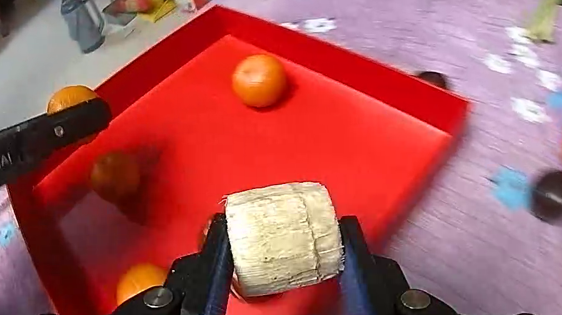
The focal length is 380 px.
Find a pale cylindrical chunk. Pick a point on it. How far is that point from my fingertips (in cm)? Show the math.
Where the fingertips would meet: pixel (284, 230), depth ≈ 12.9 cm
Pale cylindrical chunk: pixel (284, 239), depth ≈ 10.1 cm
Ahead = object depth - fingertip depth = 10.1 - 12.9 = -2.8 cm
Right of the fingertips ≈ 0.0 cm
Down from the fingertips ≈ -0.5 cm
Straight-line distance = √(ahead² + right² + down²) = √((-2.8)² + 0.0² + (-0.5)²) = 2.8 cm
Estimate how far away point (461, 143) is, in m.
0.218
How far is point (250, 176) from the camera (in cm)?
23.4
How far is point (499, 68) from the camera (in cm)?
25.3
